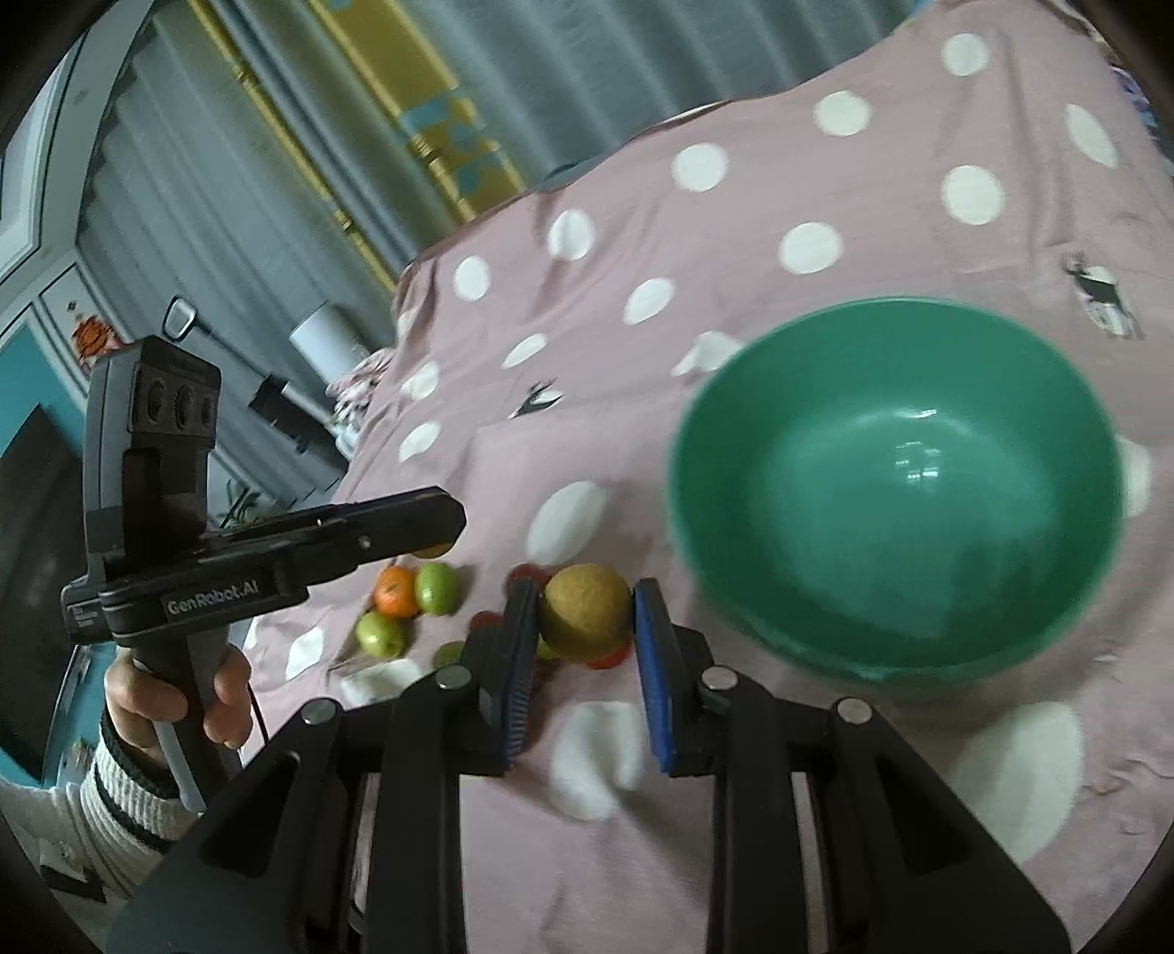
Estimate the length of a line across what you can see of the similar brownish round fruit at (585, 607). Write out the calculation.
True size: about 2.7 cm
Endpoints: (584, 665), (586, 563)
Apparent size = sqrt((586 - 584)^2 + (665 - 563)^2) = 102 px
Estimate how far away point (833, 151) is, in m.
0.351
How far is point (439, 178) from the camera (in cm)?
86.3
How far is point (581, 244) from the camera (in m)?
0.563
